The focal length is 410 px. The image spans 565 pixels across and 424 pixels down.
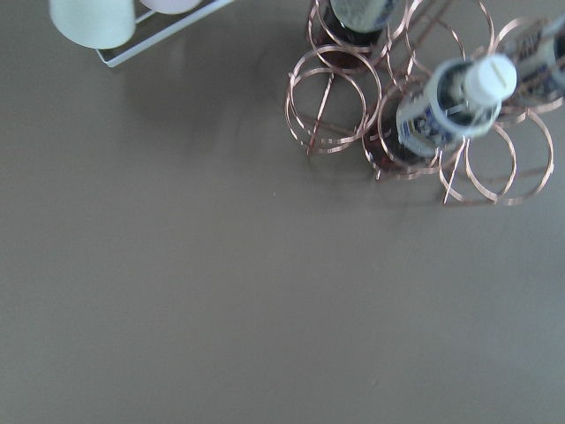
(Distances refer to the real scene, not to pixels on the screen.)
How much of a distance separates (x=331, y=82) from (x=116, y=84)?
246mm

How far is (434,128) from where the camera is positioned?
34.2 cm

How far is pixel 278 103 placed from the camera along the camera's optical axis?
0.47m

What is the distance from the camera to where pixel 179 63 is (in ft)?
1.54

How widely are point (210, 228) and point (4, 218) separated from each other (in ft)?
0.76

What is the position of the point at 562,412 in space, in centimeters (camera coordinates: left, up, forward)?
(-33.9, -23.9, 49.3)

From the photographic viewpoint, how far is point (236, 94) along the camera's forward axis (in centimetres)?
47.3

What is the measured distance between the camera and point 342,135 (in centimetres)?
47.9

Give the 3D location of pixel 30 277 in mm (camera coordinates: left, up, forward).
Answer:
(286, -72, 464)

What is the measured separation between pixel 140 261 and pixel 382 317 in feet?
0.94

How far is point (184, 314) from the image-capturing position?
0.47 m

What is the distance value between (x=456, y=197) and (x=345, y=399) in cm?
27.1

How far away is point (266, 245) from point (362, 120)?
0.18 metres

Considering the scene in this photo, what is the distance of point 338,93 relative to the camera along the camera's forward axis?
0.48m

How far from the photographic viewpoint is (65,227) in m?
0.47

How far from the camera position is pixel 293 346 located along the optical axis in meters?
0.48

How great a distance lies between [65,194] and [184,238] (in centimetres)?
14.3

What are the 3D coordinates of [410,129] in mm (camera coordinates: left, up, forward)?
(-117, 78, 376)
